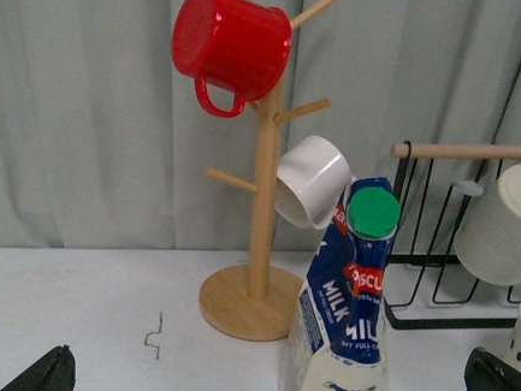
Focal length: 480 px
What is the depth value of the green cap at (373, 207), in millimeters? 290 mm
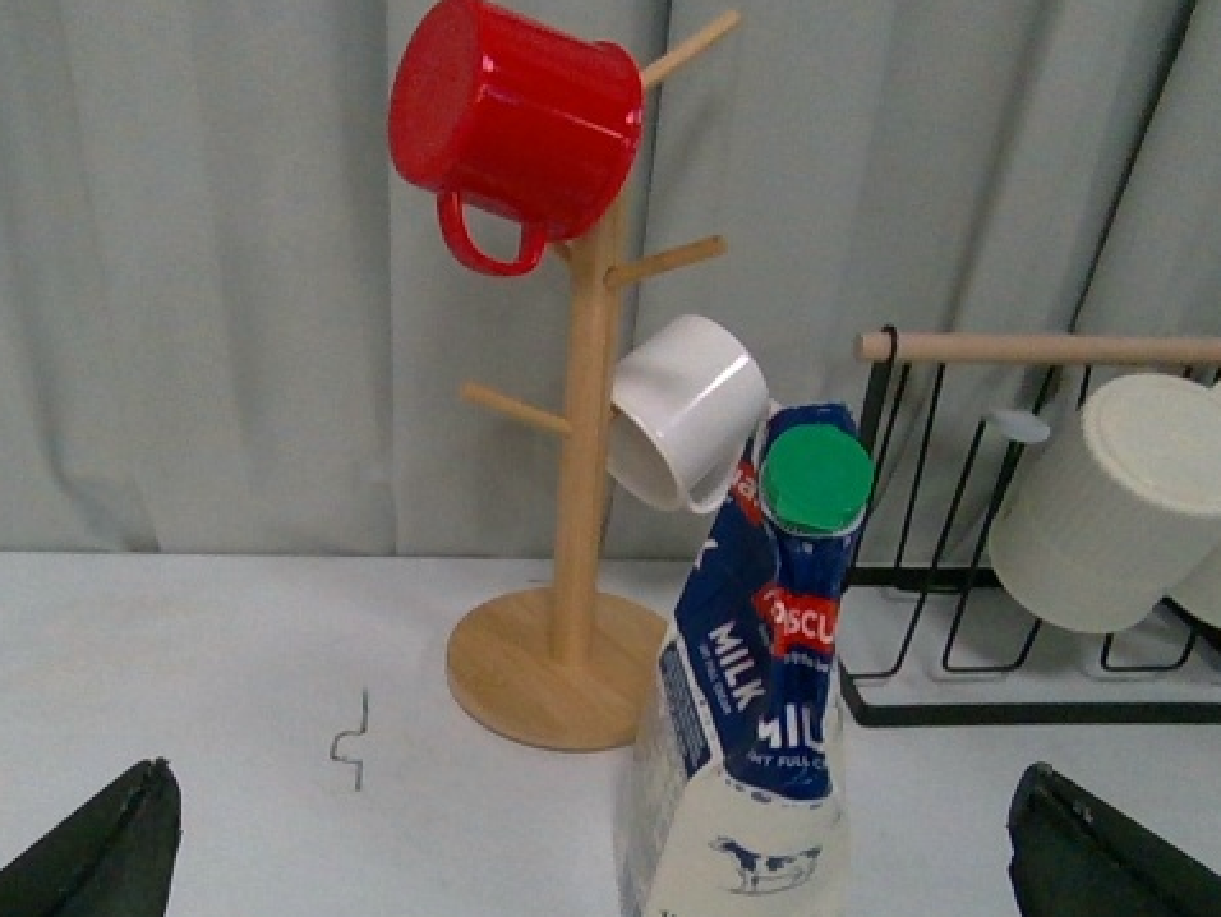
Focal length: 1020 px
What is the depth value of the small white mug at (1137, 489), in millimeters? 402 mm
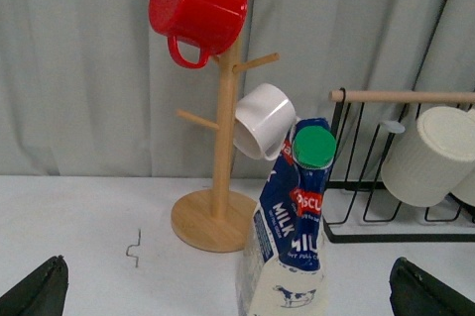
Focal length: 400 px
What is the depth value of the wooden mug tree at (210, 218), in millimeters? 518 mm
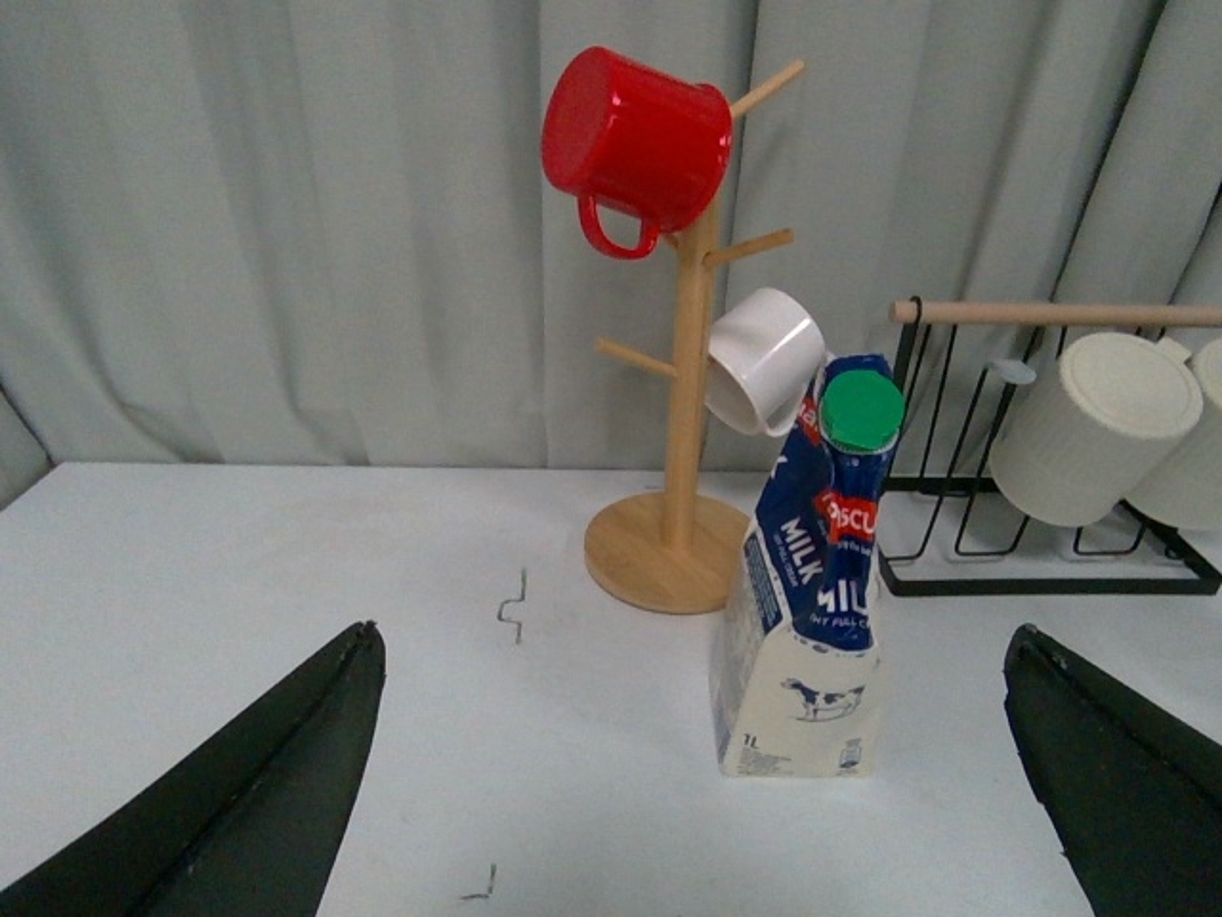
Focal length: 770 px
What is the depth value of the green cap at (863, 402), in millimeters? 289 mm
